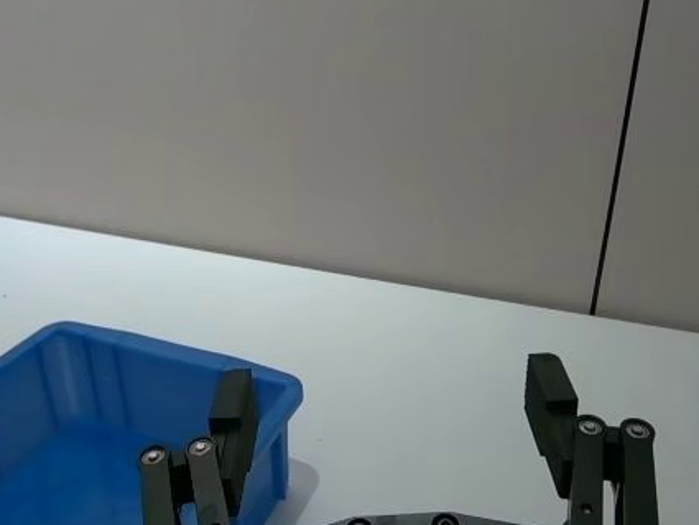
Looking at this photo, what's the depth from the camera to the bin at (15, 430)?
About 0.403 metres.
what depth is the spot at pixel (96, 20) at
About 0.616 metres.
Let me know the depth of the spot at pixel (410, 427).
About 0.449 metres.
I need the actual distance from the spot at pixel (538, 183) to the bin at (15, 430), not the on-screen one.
About 0.426 metres.
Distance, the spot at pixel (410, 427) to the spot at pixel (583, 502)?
About 0.327 metres.
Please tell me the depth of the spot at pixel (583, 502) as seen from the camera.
About 0.128 metres.
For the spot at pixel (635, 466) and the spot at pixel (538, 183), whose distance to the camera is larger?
The spot at pixel (538, 183).
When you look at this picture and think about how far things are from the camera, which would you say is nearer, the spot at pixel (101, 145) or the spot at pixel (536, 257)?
The spot at pixel (536, 257).
